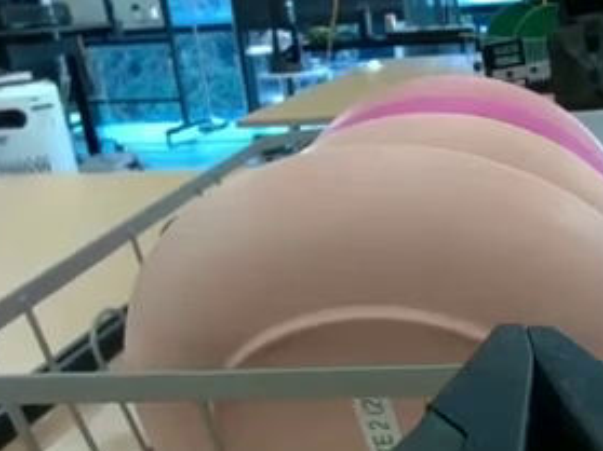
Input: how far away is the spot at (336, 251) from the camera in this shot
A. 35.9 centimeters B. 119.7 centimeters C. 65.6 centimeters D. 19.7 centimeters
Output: D. 19.7 centimeters
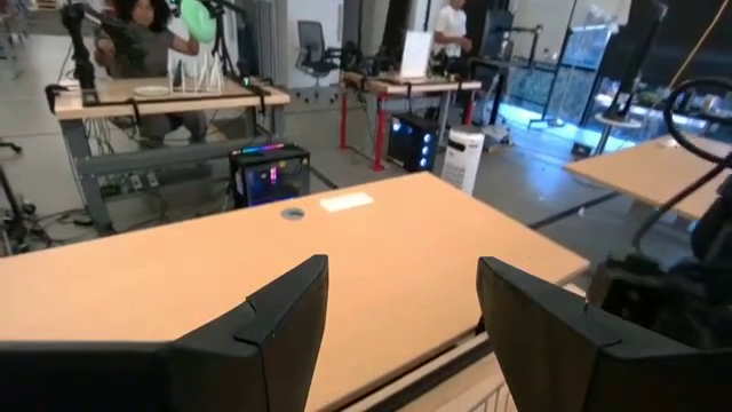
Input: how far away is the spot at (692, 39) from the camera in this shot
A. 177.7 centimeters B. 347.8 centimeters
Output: B. 347.8 centimeters
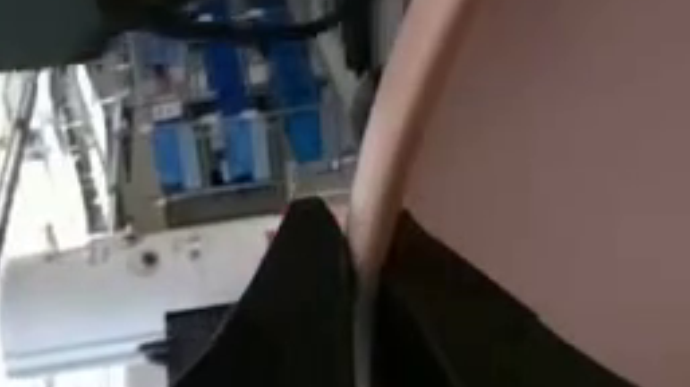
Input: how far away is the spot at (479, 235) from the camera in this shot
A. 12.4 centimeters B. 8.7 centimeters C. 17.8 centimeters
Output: A. 12.4 centimeters
